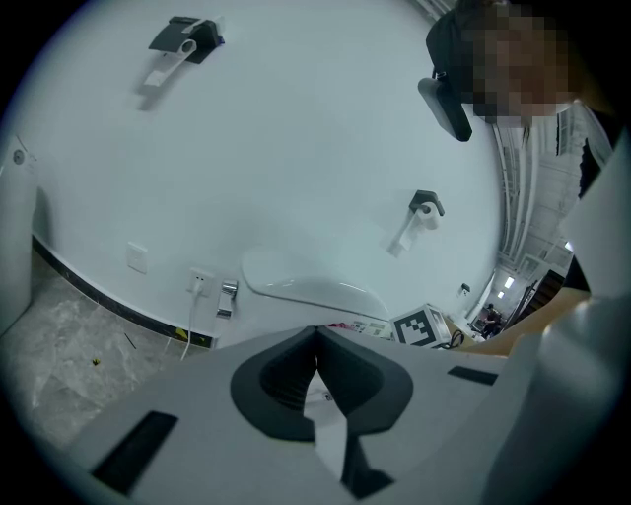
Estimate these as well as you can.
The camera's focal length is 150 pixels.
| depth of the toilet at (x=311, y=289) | 0.23 metres |
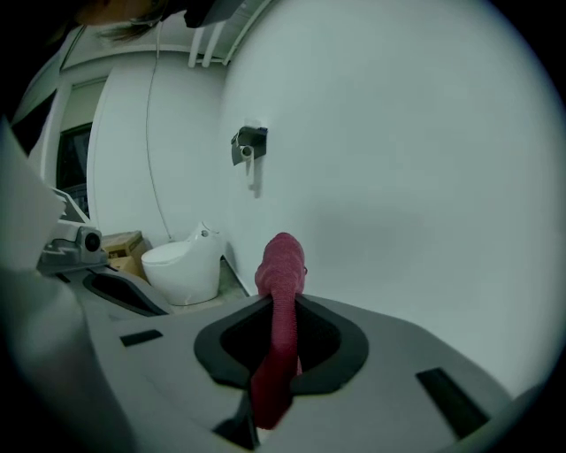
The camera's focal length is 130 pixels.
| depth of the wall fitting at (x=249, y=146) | 0.49 metres |
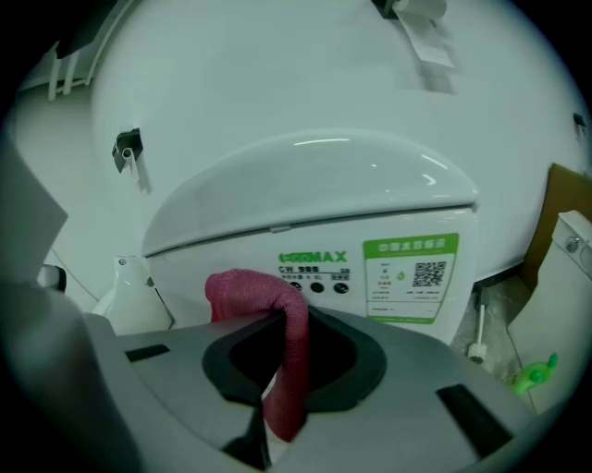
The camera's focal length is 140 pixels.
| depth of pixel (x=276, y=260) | 0.10 metres |
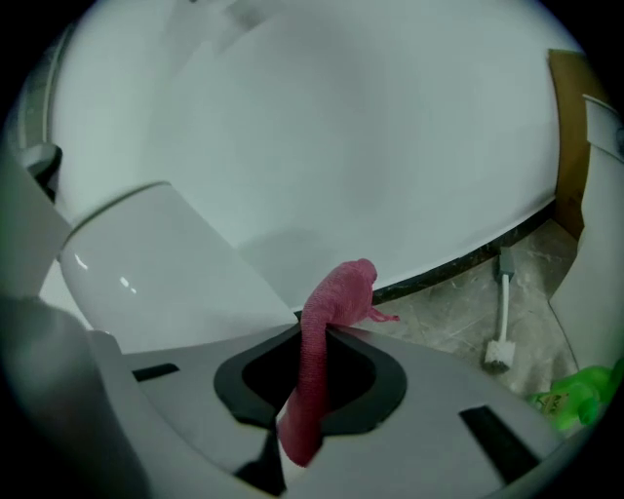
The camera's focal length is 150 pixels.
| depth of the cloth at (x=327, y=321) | 0.10 metres |
